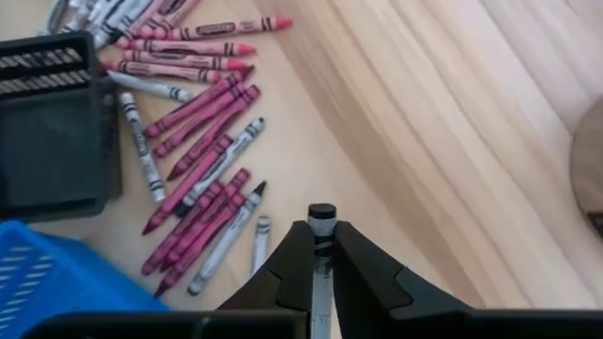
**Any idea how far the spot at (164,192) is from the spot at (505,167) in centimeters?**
~24.1 cm

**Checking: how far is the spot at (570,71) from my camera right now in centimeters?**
~26.3 cm

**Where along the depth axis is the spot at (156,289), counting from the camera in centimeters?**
~24.6 cm

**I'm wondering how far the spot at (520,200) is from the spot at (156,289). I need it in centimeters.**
~26.1 cm

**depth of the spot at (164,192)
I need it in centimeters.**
~25.3 cm

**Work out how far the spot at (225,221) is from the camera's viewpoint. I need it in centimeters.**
~24.8 cm

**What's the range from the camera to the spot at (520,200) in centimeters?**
~25.2 cm

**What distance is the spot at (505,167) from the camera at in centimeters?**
~25.5 cm

